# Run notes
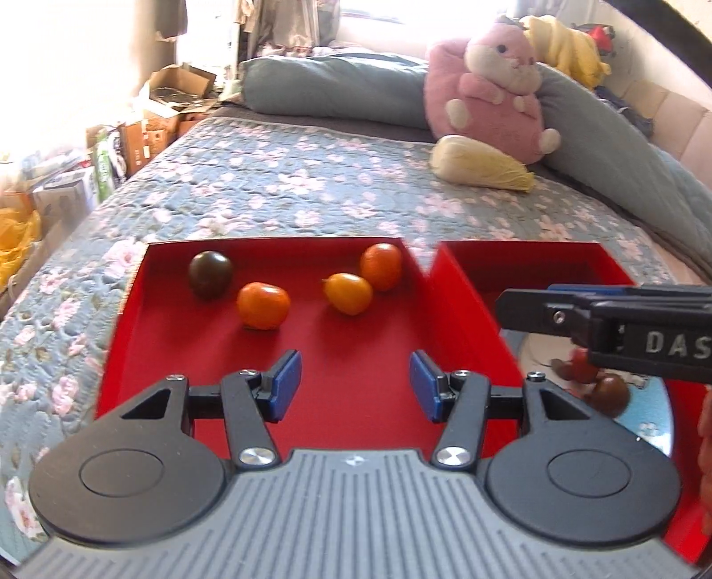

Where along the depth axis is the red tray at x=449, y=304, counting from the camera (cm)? Approximately 24.2 centimetres
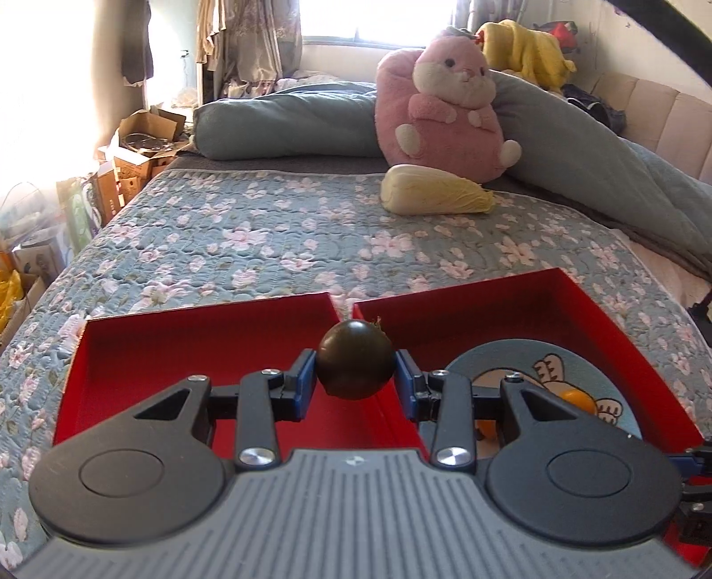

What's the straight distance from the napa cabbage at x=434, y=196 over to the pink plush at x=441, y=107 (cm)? Approximately 23.4 centimetres
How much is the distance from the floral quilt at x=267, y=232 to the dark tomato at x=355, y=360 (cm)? Approximately 35.7 centimetres
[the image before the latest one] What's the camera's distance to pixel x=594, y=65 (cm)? Approximately 115.2 centimetres
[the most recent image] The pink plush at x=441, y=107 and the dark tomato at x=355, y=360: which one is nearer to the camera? The dark tomato
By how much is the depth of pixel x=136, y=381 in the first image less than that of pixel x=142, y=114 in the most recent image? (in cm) 136.6 centimetres
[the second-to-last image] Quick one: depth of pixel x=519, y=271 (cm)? Approximately 30.1 centimetres
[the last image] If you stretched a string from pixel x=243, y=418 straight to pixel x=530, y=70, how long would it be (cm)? Approximately 193.1 centimetres
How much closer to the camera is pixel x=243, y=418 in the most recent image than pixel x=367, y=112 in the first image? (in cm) 63.9 centimetres
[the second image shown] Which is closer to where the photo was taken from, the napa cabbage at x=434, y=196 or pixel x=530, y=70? The napa cabbage at x=434, y=196
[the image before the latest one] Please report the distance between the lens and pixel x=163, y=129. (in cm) Approximately 146.3 centimetres
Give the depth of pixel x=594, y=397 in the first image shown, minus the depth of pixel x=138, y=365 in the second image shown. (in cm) -3.2 centimetres
